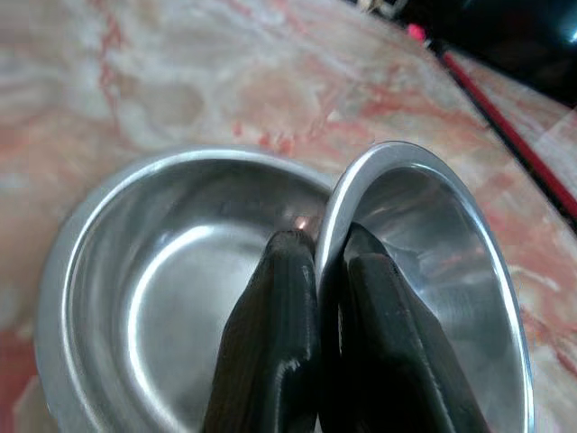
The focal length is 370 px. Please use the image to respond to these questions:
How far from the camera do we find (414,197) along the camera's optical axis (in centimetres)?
14.4

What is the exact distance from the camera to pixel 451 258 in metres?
0.161

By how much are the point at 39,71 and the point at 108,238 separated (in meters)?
0.174

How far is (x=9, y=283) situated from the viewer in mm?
148

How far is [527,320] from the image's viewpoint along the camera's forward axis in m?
0.288

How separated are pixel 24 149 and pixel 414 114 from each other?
44.1 centimetres

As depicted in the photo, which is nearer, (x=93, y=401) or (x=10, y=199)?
(x=93, y=401)

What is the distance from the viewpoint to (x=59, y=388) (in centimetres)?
10.1

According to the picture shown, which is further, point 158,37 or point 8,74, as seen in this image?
point 158,37

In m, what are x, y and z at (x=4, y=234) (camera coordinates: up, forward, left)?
(-0.008, 0.162, 0.128)

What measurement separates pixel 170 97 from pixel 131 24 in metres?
0.111

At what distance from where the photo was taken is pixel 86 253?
13.0 centimetres

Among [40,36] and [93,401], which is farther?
[40,36]

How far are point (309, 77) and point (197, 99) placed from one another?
0.174 metres

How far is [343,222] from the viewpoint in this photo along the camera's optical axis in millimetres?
88

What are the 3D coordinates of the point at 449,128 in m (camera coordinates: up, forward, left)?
(0.124, 0.515, -0.224)

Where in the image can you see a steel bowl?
[433, 271]

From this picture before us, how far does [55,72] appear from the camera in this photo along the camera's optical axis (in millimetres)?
248
